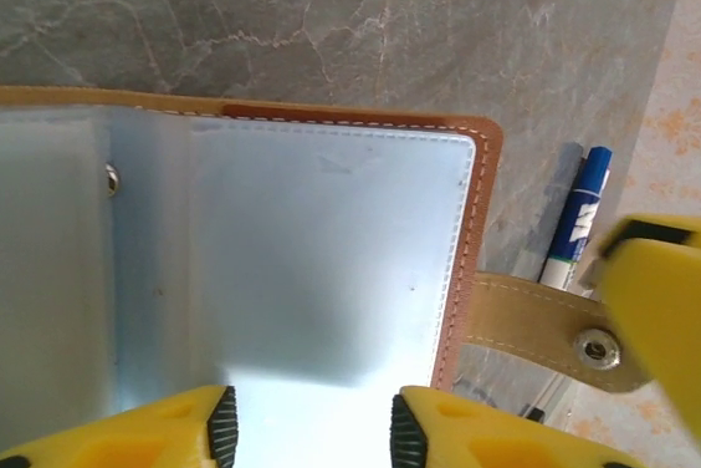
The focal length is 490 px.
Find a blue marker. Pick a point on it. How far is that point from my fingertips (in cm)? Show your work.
Where the fingertips would meet: pixel (313, 407), depth ≈ 9.4 cm
Blue marker: pixel (579, 209), depth ≈ 33.9 cm
Ahead = object depth − fingertip depth = 33.9 − 9.4 = 24.5 cm
Right of the fingertips ≈ 18.9 cm
Down from the fingertips ≈ -4.6 cm
Distance = √(ahead² + right² + down²) = √(24.5² + 18.9² + (-4.6)²) = 31.3 cm
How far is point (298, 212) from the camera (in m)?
0.09
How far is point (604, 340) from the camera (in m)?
0.12
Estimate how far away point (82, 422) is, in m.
0.09
